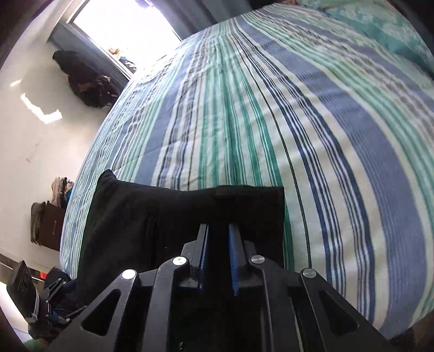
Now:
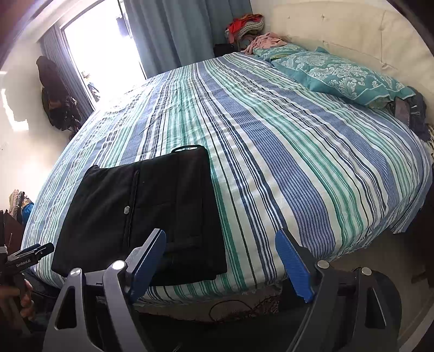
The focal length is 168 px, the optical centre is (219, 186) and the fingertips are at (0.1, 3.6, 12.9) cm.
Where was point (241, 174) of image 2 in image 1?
[334, 219]
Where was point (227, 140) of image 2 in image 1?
[303, 128]
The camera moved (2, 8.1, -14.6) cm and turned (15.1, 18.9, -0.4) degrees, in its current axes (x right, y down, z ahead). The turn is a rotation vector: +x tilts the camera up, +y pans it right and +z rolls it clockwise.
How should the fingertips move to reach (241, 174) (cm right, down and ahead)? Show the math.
In image 1: (334, 219)
Lens distortion: noticeable, but triangulation still works here
With the camera's turn undone = (334, 219) rotated by (-15.1, -18.9, 0.4) degrees = (271, 260)
Disparity in y = 260 - 174 = 86 px
Pixels from centre = 260 - 186 = 74 px
Depth = (focal length * move down - pixels from centre * move ahead) / disparity = (168 * 8.1 - 74 * (-14.6)) / 86 = (1360.8 - (-1080.4)) / 86 = 2441.2 / 86 = 28.4 cm
Right of the camera = (x - centre x) * depth / focal length = (241 - 219) * 28.4 / 168 = 3.7 cm
Down from the camera = (y - centre y) * depth / focal length = (174 - 186) * 28.4 / 168 = -2.0 cm
Offset = (right, down, depth) - fingertips = (3.7, -2.0, 28.4) - (0.1, 3.6, 12.9) = (3.6, -5.6, 15.5) cm
Would closing now pinch that exact spot? no
